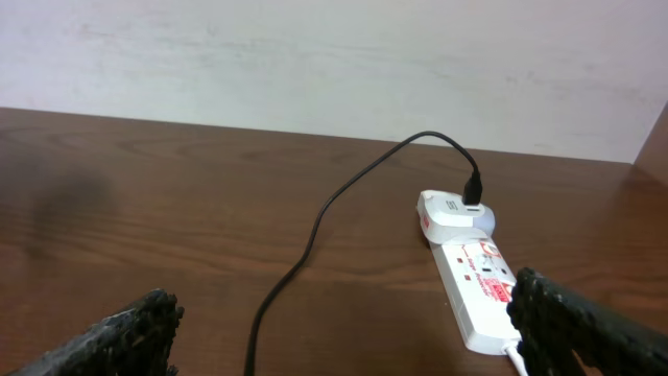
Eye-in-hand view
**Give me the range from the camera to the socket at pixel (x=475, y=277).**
30.5cm

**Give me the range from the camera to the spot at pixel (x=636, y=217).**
46.9cm

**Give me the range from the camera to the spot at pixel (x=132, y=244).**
34.2cm

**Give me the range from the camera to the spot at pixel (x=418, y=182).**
50.4cm

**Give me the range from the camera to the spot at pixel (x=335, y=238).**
37.7cm

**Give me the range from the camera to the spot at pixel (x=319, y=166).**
52.1cm

